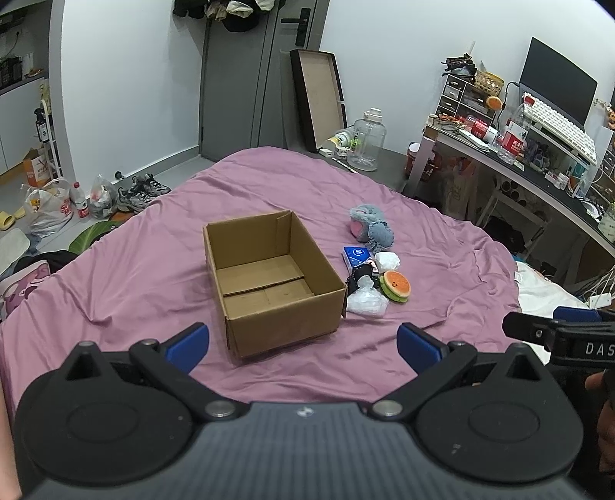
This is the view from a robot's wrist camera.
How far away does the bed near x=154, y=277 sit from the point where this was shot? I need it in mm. approximately 458 mm
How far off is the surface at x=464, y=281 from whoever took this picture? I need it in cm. approximately 57.5 cm
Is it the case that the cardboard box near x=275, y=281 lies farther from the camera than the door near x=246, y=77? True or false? false
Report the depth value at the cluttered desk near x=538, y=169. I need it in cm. approximately 77.6 cm
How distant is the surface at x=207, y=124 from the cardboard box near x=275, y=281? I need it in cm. approximately 161.7 cm
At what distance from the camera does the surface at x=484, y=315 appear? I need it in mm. approximately 489 mm
